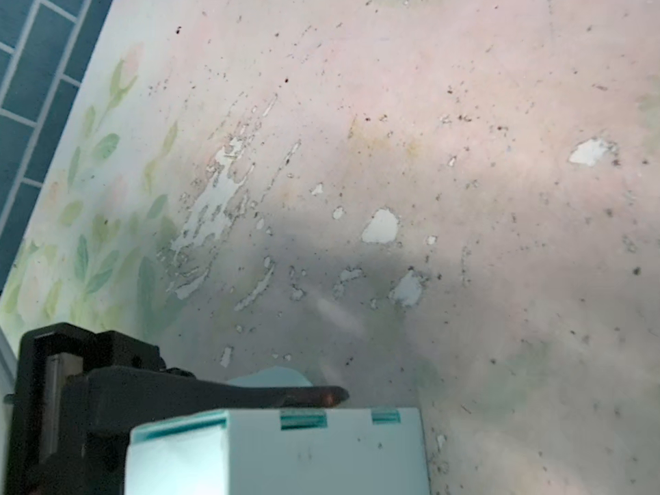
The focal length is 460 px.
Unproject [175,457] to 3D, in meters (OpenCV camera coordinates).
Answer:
(-0.038, 0.050, 0.124)

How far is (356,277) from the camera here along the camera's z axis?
23.5 cm

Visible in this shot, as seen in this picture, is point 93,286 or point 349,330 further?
point 93,286

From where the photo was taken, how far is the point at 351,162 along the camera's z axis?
0.257 m

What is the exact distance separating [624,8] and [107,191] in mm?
432

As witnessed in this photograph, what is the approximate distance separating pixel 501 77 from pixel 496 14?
33 millimetres

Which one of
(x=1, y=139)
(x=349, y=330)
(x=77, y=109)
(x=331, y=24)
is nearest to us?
(x=349, y=330)

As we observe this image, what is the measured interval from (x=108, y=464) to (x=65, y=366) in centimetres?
3.8

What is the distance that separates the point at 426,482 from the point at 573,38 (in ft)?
0.602

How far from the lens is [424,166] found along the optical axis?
0.222 m

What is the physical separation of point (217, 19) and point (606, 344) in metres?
0.370

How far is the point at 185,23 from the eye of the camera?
0.439 metres

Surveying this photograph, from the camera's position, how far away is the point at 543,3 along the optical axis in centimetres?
19.9

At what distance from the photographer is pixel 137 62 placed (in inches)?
19.34

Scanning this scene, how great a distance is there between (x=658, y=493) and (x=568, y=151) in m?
0.119

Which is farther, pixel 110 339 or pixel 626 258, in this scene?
pixel 110 339

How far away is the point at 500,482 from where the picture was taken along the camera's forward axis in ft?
0.533

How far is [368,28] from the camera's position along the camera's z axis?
27.4 centimetres

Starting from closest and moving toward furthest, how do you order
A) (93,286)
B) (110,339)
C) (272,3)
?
(110,339) → (272,3) → (93,286)

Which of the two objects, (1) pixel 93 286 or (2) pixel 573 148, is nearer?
(2) pixel 573 148

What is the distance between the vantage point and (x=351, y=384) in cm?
22.2

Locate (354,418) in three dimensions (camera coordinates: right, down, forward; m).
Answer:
(0.009, 0.055, 0.156)

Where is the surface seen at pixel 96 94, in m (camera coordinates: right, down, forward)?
(-0.237, -0.149, 0.542)
